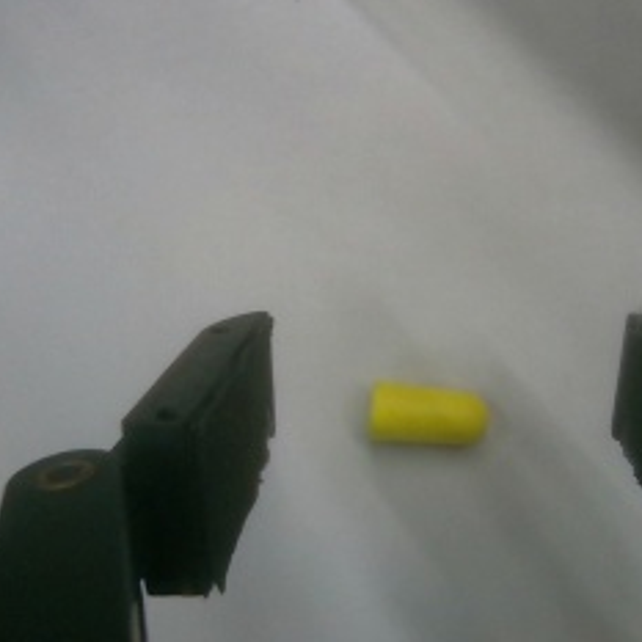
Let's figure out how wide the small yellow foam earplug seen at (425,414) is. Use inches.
Probably around 0.4 inches.
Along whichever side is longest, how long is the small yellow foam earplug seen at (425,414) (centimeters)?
About 2.4 centimeters, I think.
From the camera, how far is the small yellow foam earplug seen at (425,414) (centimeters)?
It's roughly 12.1 centimeters from the lens.
